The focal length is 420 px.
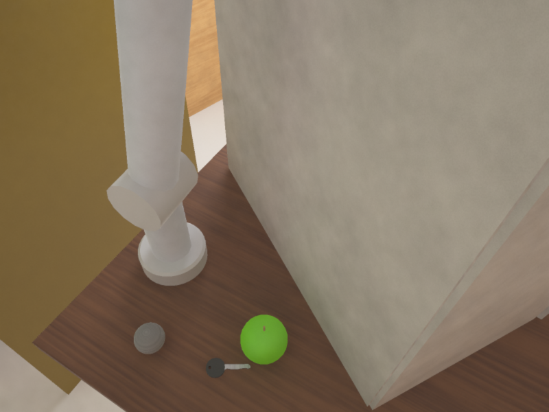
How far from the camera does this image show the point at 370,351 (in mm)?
459

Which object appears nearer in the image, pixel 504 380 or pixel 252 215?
pixel 504 380

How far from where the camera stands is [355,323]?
1.541ft

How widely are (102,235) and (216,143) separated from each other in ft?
3.185

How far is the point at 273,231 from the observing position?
2.136 ft

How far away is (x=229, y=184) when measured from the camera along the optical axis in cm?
75.8

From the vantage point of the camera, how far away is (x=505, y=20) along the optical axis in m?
0.191

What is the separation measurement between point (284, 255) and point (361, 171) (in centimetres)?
31.4

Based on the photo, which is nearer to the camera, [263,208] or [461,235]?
[461,235]

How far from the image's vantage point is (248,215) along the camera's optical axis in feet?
2.342

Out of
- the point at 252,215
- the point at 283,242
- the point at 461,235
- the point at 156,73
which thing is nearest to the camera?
the point at 461,235

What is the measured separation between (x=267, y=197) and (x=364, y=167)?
28.7 centimetres

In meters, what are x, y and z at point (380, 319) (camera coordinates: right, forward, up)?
(0.104, 0.409, -0.111)

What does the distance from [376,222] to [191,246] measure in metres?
0.349

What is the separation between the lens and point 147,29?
313mm

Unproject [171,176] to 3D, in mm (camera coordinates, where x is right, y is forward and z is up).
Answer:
(-118, 479, 33)

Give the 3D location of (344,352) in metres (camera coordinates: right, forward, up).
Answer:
(0.090, 0.534, -0.187)

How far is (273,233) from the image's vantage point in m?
0.655

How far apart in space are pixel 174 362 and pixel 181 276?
11.8cm

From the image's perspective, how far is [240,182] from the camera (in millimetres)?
740

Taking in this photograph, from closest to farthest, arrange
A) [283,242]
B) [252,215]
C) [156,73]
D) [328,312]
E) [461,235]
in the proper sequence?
[461,235] → [156,73] → [328,312] → [283,242] → [252,215]

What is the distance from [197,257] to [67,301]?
2.076 ft

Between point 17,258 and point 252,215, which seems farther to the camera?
point 17,258
